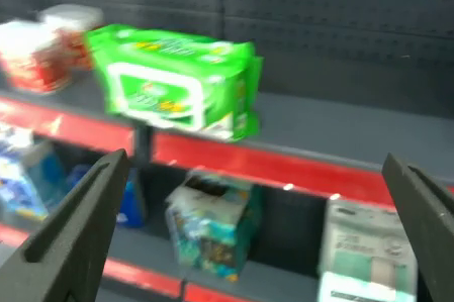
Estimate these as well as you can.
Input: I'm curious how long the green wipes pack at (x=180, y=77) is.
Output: Somewhere around 19.0 centimeters.
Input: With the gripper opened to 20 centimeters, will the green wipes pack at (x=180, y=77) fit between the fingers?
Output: Yes
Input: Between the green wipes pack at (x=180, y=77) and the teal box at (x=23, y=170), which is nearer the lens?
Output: That would be the green wipes pack.
